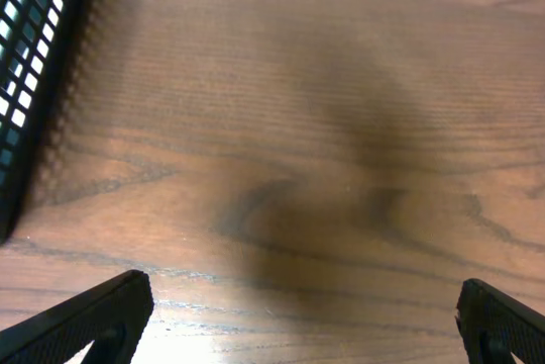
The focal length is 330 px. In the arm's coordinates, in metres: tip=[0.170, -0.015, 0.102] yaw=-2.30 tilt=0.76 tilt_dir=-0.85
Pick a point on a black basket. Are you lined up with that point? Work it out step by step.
Black basket: pixel (27, 24)
Spot straight below the gripper: (281, 295)
Error right in the picture ≈ -0.161 m
Error up in the picture ≈ 0.155 m
Picture right, in the arm's axes = (cos(yaw), sin(yaw)) = (cos(-2.30), sin(-2.30)) = (-0.666, -0.746)
Picture up, in the arm's axes = (-sin(yaw), cos(yaw)) = (0.746, -0.666)
Move = error right × picture right + error up × picture up = -0.161 × (-0.666, -0.746) + 0.155 × (0.746, -0.666) = (0.223, 0.017) m
New position = tip + move = (0.170, -0.015) + (0.223, 0.017) = (0.393, 0.002) m
Distance to move = √(0.223² + 0.017²) = 0.224 m
Lined up (within 0.02 m)? 0.224 ≥ 0.02, so no
